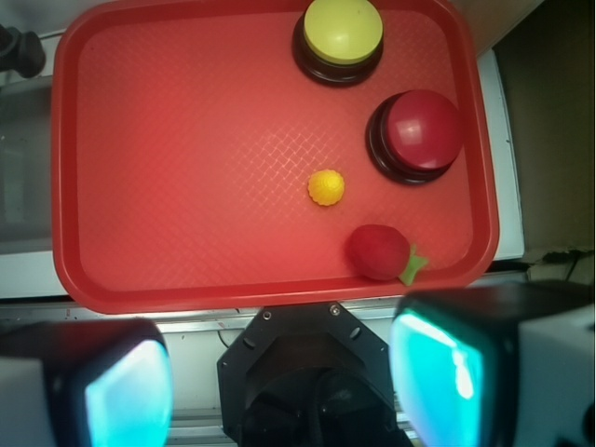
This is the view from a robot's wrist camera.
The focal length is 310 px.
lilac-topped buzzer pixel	Not in this picture.
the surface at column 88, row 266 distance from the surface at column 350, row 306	9.7 in.
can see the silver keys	No.
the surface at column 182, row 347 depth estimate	11.1 in.
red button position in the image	column 424, row 130
